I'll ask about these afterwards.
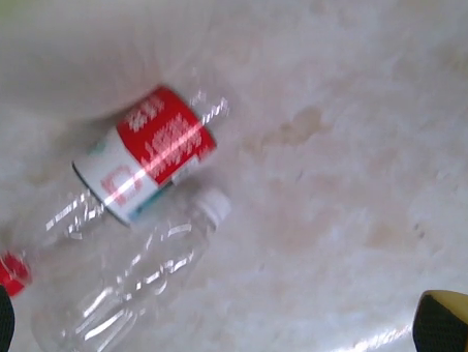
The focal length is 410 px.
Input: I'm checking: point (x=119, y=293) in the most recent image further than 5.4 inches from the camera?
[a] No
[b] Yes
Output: [b]
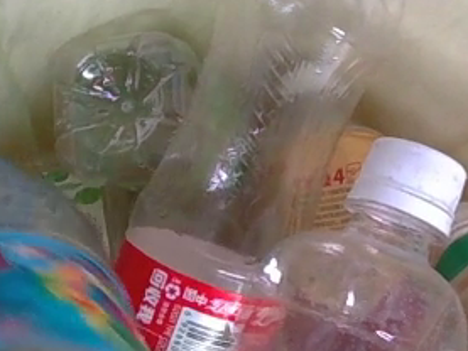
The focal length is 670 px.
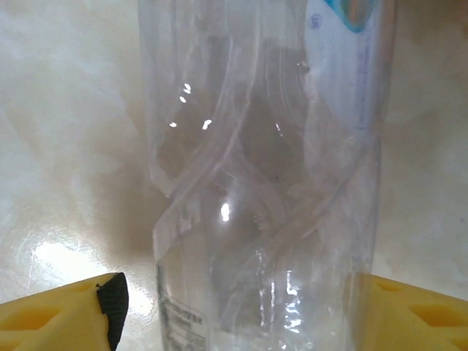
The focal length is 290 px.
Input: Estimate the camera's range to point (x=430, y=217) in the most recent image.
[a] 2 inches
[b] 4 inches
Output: [b]
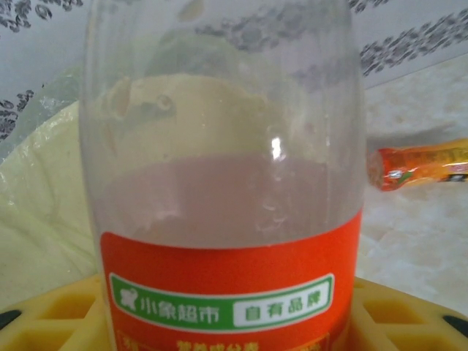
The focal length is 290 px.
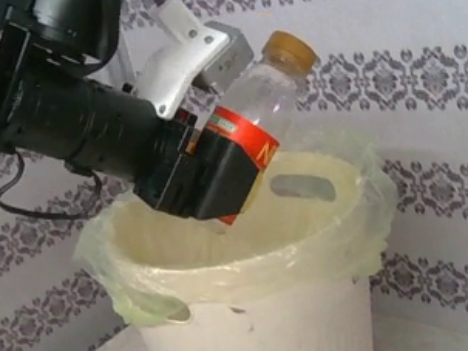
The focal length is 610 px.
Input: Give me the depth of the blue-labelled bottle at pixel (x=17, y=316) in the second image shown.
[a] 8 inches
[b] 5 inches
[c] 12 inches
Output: [b]
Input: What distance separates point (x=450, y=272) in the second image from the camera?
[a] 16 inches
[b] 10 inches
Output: [b]
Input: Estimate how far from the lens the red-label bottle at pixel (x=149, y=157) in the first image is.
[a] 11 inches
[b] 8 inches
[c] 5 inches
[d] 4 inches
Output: [a]
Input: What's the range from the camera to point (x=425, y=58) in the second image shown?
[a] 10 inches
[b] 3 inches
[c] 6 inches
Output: [a]
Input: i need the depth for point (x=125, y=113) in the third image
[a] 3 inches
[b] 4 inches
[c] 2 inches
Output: [b]
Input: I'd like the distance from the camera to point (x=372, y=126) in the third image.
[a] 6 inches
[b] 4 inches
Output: [b]
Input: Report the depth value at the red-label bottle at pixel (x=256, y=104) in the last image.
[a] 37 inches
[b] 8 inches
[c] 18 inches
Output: [c]
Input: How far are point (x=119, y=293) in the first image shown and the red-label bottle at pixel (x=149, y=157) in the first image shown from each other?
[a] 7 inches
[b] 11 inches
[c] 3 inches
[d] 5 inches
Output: [d]
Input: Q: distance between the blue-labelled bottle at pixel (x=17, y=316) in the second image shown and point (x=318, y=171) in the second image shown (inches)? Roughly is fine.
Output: 5 inches
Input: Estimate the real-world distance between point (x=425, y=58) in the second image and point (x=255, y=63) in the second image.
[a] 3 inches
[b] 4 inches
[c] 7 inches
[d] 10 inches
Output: [a]
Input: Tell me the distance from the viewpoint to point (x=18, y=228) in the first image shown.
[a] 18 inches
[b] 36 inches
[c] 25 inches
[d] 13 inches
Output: [d]
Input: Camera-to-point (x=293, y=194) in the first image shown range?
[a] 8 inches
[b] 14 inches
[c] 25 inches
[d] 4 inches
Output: [b]
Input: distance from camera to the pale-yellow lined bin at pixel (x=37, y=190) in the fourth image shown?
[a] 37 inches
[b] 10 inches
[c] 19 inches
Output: [b]
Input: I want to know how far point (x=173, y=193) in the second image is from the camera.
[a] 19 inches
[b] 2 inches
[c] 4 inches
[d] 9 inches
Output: [d]
